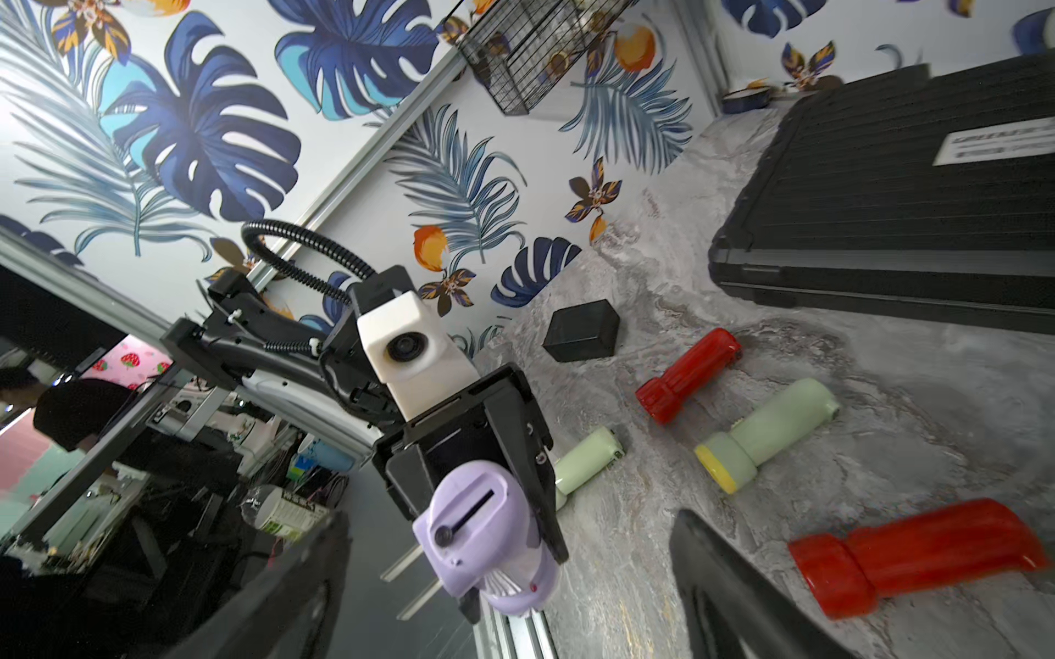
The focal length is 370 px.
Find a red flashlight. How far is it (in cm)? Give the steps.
Location: (661, 394)
Edges: (646, 410), (735, 339)
Span in pixels = √((735 − 646)² + (410 − 339)²) = 114 px
Physical span ≈ 12.0 cm
Distance = focal length × physical span / span in pixels = 370 × 12.0 / 114 = 38.9 cm
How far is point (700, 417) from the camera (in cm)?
40.6
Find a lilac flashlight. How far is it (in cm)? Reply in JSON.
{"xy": [478, 527], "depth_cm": 12.0}
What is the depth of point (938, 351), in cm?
31.1
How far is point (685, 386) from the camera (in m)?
0.412
